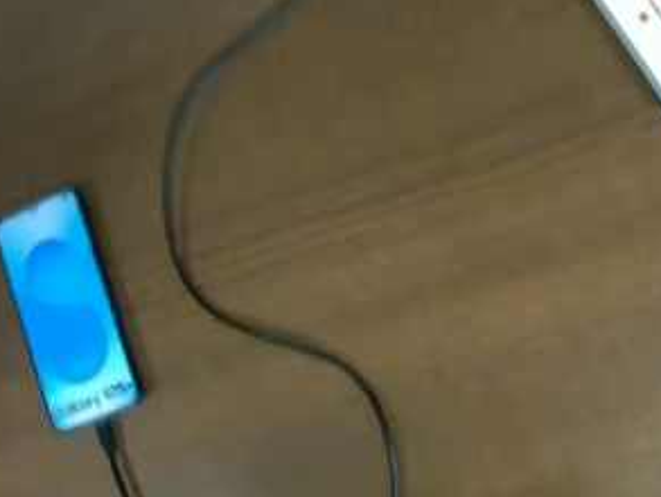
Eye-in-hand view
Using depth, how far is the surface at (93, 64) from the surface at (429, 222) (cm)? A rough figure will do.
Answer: about 28 centimeters
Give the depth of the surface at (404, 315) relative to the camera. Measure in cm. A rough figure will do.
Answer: about 46 centimeters
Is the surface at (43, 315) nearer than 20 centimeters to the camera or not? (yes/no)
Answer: no
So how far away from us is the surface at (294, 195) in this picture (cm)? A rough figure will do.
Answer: about 50 centimeters
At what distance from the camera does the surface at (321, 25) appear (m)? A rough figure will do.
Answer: about 0.50 meters
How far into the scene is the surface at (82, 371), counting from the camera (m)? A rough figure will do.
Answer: about 0.54 meters
